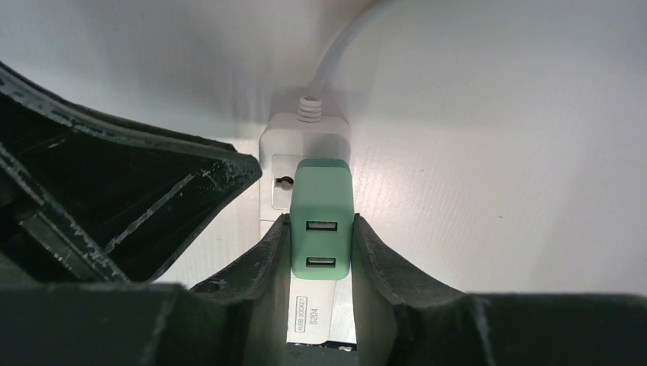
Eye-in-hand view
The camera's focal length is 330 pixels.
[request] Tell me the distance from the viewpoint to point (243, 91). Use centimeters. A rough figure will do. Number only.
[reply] 19
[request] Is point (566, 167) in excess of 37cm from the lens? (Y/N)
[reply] N.
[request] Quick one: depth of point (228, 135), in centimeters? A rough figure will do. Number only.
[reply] 20
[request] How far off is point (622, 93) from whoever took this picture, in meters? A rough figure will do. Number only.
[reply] 0.18
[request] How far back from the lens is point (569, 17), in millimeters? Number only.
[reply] 168
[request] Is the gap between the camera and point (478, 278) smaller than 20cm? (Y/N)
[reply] N.
